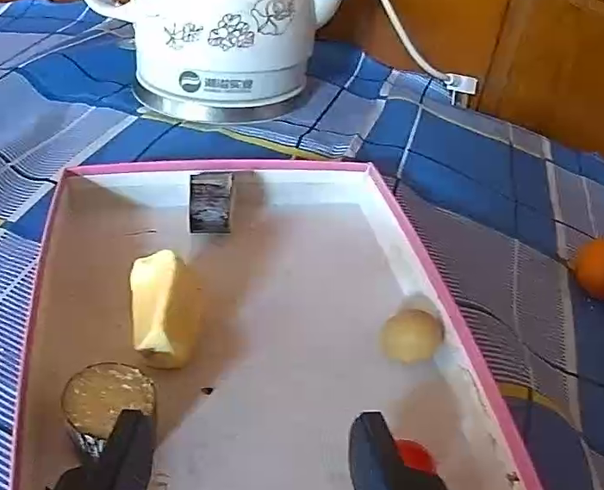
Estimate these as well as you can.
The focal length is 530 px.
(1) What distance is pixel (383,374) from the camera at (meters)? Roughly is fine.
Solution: ~0.24 metres
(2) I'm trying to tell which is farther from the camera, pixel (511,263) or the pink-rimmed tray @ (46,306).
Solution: pixel (511,263)
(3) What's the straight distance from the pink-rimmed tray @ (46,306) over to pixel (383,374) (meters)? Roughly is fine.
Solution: ~0.16 metres
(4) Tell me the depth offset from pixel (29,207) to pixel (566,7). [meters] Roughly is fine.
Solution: ~0.16 metres
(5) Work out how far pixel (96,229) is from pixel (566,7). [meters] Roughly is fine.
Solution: ~0.48 metres
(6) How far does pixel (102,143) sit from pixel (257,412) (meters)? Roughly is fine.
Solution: ~0.24 metres
